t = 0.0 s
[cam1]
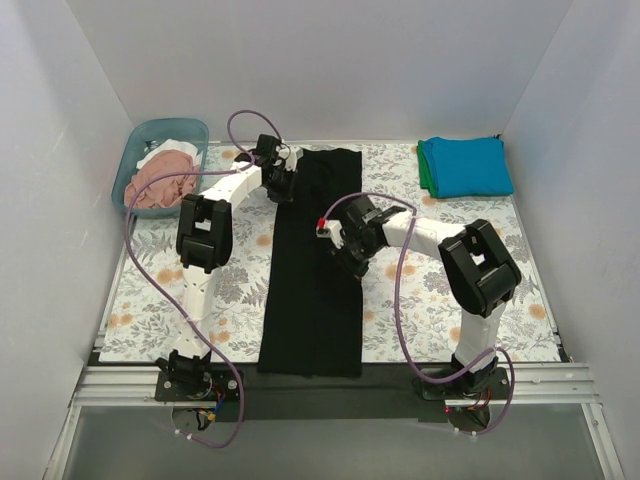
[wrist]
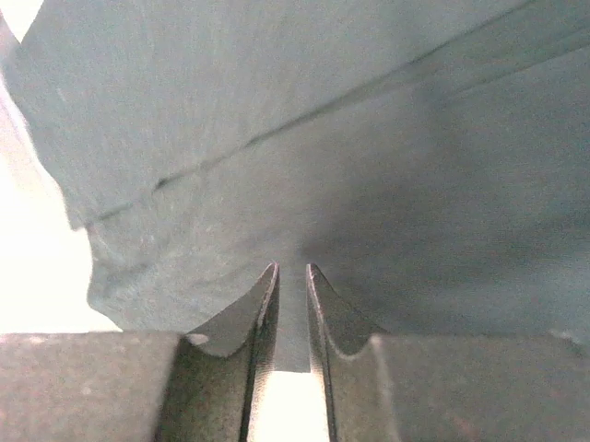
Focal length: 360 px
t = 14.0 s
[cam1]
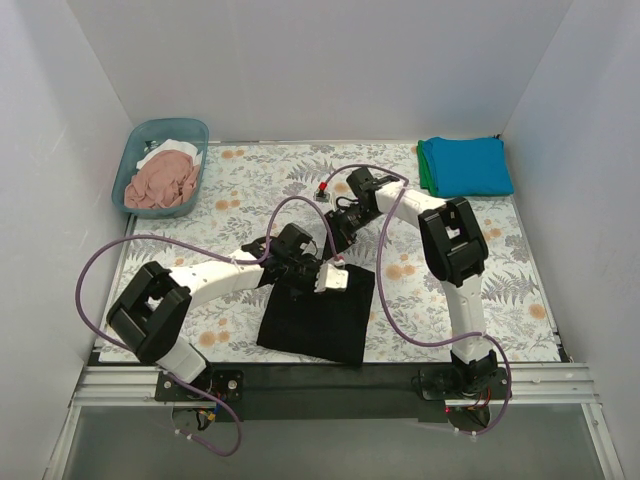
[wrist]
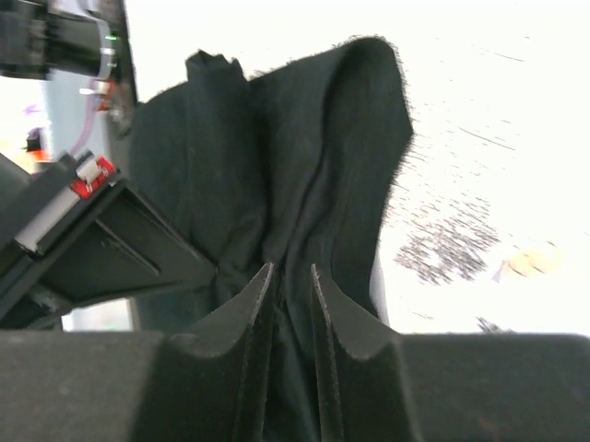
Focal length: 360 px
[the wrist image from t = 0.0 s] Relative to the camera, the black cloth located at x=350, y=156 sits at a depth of 14.3 centimetres.
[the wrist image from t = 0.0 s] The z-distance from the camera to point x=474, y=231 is 12.7 centimetres.
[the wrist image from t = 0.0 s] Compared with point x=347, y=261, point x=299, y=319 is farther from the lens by 2.8 centimetres.
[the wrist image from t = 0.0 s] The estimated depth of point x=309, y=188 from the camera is 15.9 centimetres.
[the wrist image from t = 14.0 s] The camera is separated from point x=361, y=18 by 17.8 centimetres.
